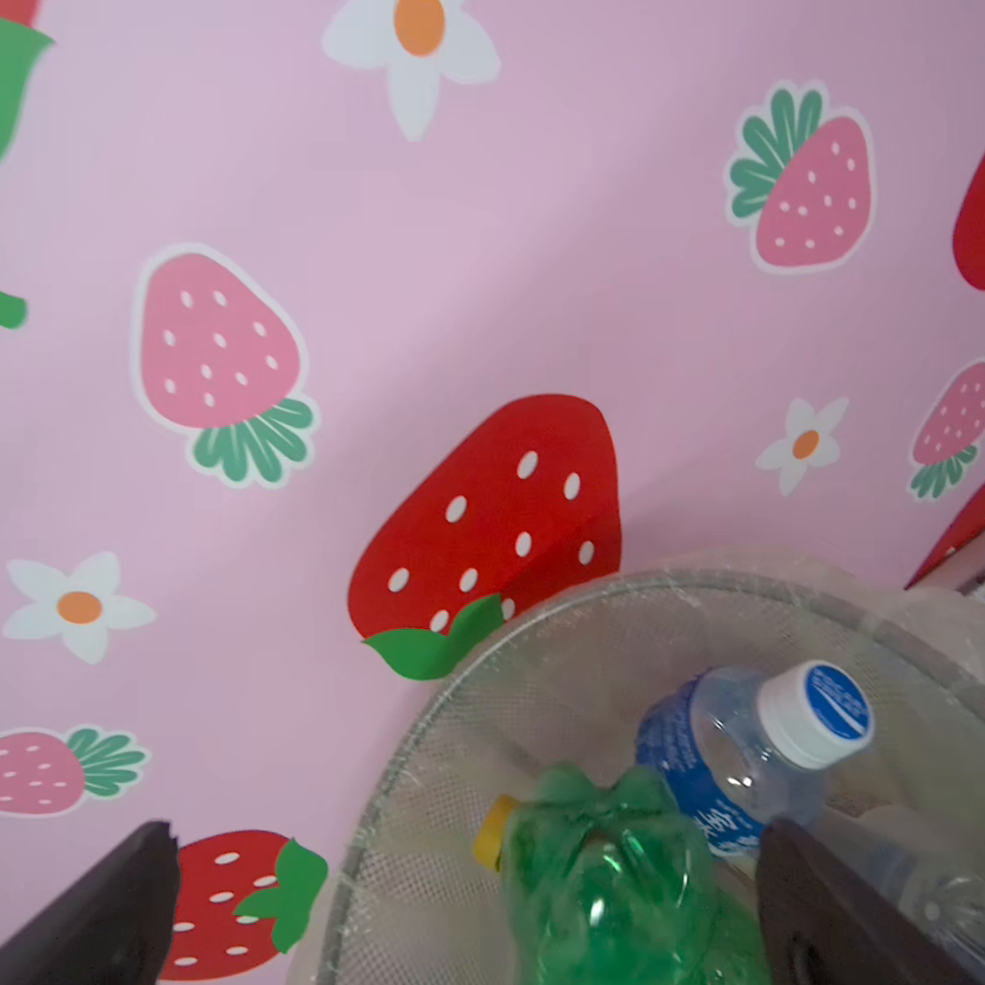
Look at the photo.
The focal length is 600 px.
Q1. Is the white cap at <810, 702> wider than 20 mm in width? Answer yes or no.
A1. yes

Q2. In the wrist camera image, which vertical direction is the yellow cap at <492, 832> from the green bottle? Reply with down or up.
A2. up

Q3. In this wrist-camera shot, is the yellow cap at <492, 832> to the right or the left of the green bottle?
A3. left

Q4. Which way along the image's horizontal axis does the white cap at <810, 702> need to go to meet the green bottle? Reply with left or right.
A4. left

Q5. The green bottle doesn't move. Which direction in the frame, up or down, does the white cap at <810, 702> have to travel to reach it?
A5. down

